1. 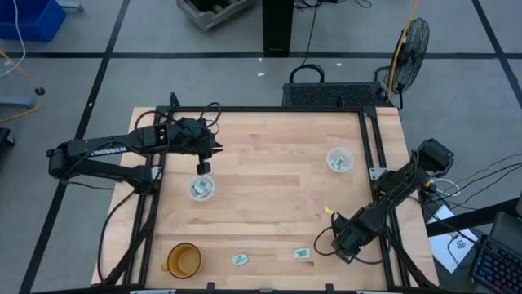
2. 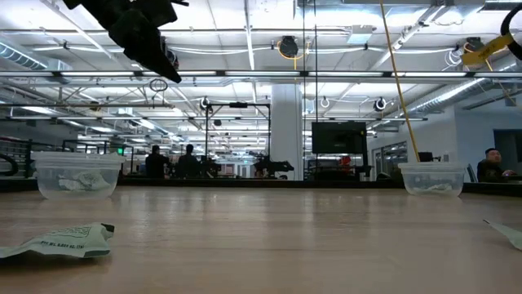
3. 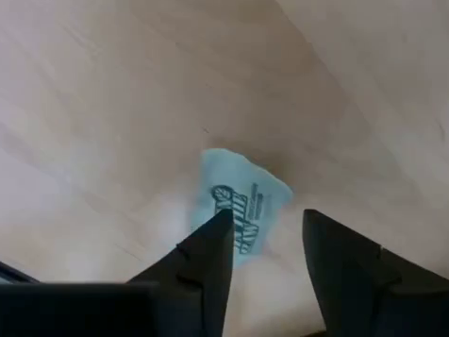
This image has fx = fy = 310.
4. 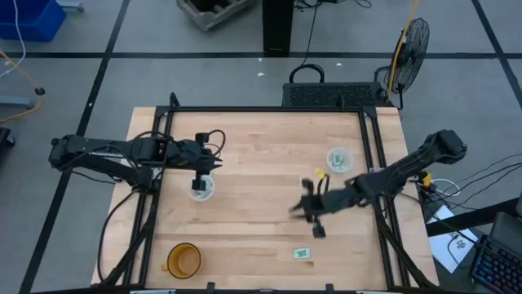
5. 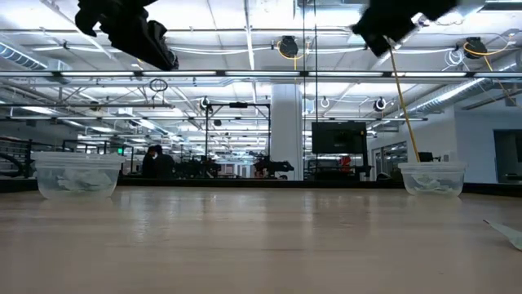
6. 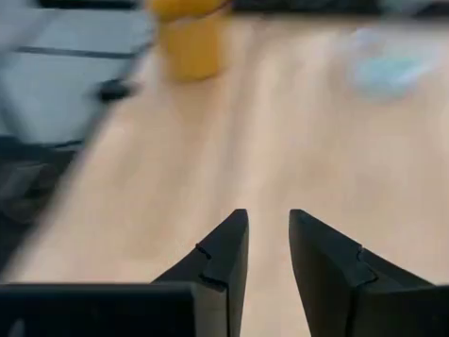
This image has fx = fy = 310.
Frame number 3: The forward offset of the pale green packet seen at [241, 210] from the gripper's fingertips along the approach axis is 21 mm.
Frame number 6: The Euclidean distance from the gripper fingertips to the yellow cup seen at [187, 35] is 331 mm.
